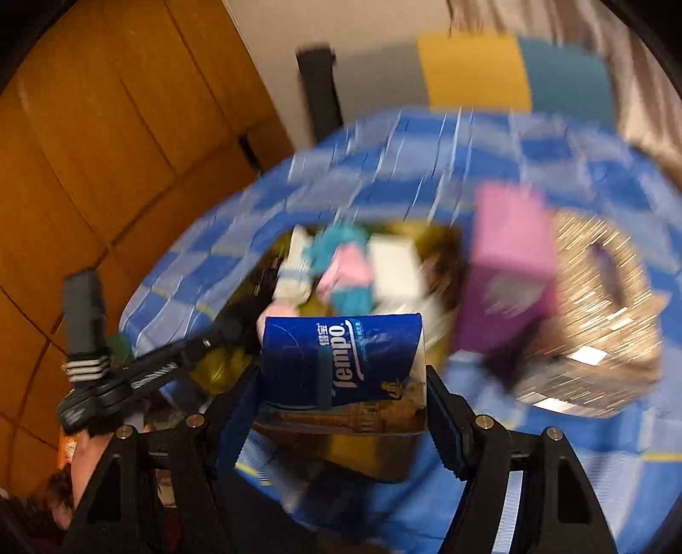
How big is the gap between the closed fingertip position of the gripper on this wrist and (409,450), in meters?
0.08

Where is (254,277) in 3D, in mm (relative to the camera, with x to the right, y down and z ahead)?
(-122, -30, 364)

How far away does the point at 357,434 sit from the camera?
9.4 centimetres

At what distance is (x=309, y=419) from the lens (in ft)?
0.32

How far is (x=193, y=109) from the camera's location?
0.78 m

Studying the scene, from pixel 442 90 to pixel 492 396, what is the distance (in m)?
0.96

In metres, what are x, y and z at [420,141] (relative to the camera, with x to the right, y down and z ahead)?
(0.204, -0.393, 0.549)

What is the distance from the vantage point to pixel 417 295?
0.27 m

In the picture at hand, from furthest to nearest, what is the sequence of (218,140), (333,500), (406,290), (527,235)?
(218,140) → (406,290) → (333,500) → (527,235)

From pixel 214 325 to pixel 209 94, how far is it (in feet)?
4.05

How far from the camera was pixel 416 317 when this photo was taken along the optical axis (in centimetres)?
10.8

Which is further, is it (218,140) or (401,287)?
(218,140)

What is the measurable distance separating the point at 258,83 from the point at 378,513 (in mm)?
1695

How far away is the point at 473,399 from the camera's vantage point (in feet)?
0.63

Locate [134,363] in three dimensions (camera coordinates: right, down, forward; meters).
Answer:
(-0.130, 0.042, 0.126)

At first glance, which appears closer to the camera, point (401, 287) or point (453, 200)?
point (401, 287)

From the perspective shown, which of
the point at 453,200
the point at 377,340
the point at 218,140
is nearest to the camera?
the point at 377,340

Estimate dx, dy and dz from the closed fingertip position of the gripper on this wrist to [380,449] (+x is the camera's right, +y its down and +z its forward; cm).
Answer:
(2.7, 6.8, 2.8)

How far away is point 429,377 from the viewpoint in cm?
9.8

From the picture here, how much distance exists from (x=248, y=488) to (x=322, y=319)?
9.73 inches

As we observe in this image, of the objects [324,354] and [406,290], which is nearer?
[324,354]

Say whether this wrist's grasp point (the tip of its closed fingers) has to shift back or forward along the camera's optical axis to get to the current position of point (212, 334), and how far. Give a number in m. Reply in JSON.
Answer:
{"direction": "forward", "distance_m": 0.063}

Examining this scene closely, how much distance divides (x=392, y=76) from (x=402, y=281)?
0.92 meters

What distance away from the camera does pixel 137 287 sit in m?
0.74

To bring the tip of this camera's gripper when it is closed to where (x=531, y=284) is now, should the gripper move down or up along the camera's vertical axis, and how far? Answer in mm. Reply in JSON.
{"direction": "up", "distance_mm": 45}

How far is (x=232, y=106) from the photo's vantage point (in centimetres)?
94.8

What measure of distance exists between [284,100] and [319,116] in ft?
1.22
